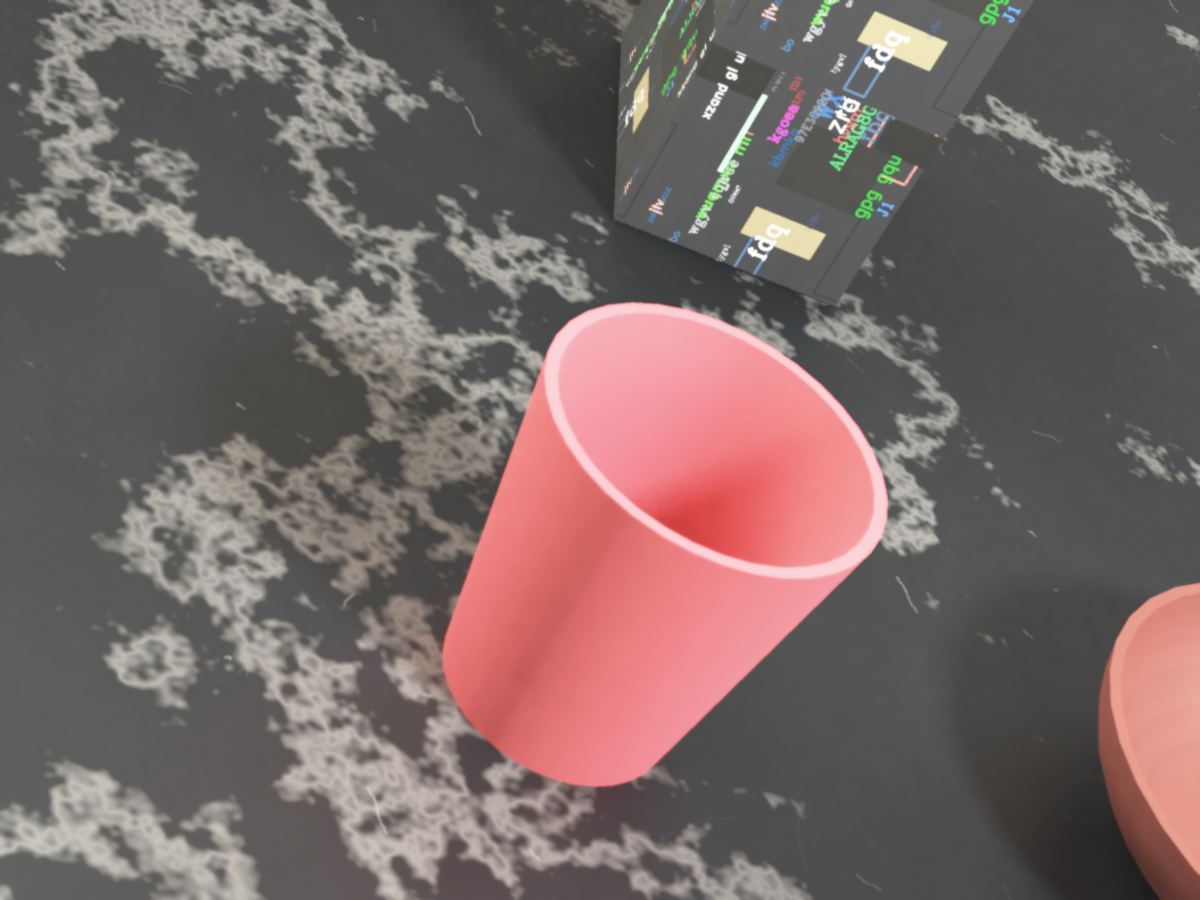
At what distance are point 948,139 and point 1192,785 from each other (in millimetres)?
268

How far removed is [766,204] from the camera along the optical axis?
2.513 feet

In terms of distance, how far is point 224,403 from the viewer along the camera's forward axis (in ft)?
2.119

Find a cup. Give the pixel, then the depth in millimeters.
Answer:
(619, 594), 560 millimeters

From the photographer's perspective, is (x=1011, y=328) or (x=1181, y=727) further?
(x=1011, y=328)

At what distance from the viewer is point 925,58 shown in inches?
28.93

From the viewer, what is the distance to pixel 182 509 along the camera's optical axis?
61.4cm

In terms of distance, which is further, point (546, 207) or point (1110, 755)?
point (546, 207)

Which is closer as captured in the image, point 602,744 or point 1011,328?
point 602,744

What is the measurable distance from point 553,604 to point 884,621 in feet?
0.485

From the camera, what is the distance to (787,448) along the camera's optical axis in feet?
2.003

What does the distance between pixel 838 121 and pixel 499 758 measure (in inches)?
9.02

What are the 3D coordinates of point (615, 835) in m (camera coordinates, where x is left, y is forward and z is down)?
(-0.003, 0.600, 0.083)

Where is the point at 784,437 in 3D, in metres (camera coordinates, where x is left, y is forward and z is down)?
(-0.040, 0.611, -0.003)

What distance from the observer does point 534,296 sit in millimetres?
729

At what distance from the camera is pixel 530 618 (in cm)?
57.8

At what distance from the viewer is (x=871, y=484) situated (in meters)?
0.589

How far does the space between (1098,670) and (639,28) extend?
0.240 m
